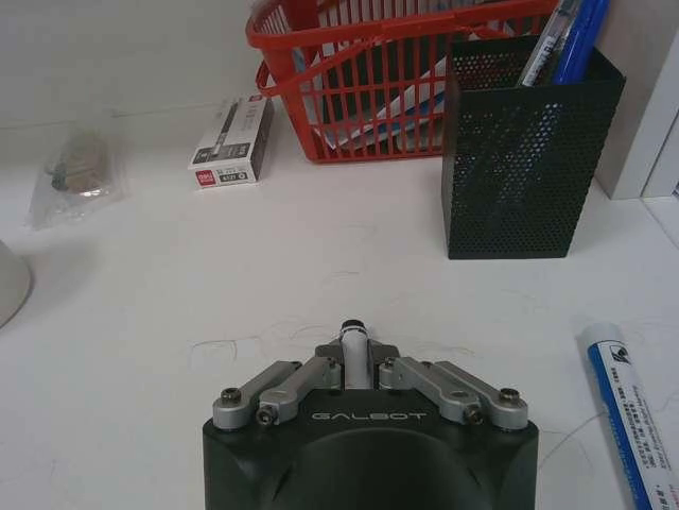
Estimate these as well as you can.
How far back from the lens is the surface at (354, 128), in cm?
about 33.8 cm

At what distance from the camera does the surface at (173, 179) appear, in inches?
about 15.6 in

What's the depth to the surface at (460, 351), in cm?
about 22.0 cm

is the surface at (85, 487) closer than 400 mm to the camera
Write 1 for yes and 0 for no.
1

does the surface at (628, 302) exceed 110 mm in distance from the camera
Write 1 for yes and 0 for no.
1

